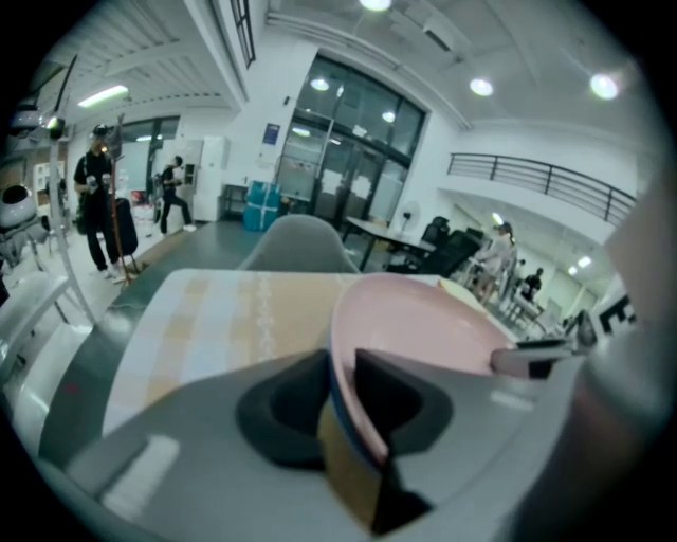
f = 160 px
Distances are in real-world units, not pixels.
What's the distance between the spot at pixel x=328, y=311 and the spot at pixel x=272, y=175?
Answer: 3.68 meters
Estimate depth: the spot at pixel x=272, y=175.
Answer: 2.89 meters
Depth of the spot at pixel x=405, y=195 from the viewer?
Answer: 4.17 meters
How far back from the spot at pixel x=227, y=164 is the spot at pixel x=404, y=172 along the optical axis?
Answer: 1.69 meters
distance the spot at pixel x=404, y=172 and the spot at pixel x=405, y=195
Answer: 0.78 meters
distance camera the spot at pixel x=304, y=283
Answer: 0.25 meters
